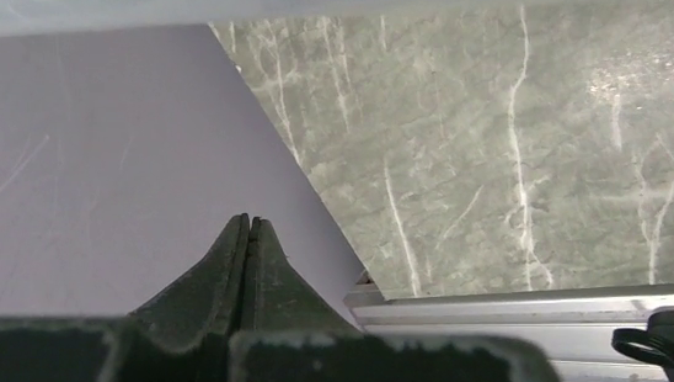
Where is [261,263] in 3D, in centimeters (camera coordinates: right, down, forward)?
(-1.5, 1.4, 10.5)

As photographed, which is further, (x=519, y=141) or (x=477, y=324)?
(x=477, y=324)

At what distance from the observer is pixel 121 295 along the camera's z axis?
0.299 meters

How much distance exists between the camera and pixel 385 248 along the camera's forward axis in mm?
373

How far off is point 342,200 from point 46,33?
8.41 inches

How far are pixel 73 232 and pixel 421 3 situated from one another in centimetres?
22.2

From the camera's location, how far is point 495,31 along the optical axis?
9.84 inches

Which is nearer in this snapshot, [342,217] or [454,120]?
[454,120]

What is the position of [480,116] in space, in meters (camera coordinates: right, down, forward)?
(0.072, -0.038, 0.279)

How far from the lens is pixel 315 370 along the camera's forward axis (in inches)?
1.30

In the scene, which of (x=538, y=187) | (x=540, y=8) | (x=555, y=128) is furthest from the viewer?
(x=538, y=187)

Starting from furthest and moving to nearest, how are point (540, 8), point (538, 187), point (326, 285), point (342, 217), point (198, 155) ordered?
point (326, 285) > point (342, 217) > point (198, 155) > point (538, 187) > point (540, 8)

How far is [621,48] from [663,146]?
0.048 metres

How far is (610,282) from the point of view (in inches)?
11.72

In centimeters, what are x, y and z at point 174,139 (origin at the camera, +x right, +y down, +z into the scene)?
(-10.7, -3.3, 33.8)

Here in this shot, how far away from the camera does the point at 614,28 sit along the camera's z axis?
0.225 m

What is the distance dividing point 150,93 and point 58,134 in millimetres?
67

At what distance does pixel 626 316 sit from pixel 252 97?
257 millimetres

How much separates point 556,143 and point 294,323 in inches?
8.78

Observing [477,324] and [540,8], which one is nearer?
[540,8]

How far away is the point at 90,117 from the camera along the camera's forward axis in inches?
11.81

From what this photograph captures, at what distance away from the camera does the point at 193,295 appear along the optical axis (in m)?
0.088

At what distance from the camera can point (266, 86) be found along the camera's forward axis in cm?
34.3
